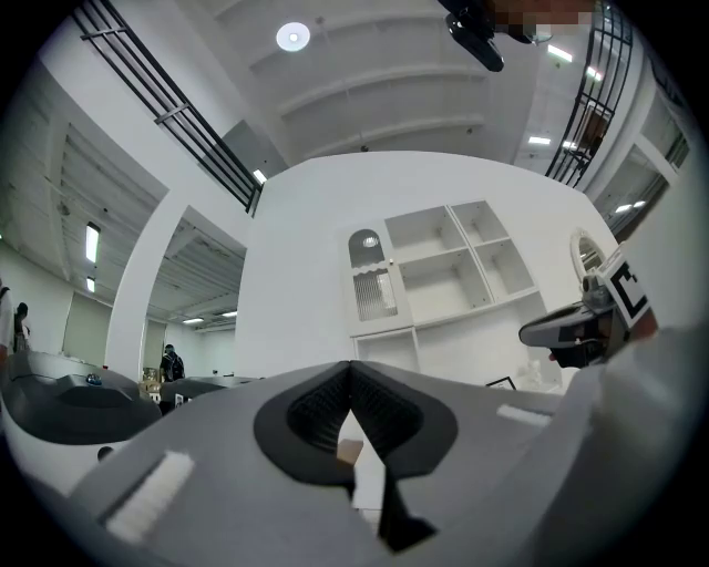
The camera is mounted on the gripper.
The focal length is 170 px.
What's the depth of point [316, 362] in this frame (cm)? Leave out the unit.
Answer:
98
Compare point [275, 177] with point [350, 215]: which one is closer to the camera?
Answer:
point [350, 215]
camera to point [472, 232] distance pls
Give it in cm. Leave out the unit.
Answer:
103
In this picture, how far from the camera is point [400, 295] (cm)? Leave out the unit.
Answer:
76
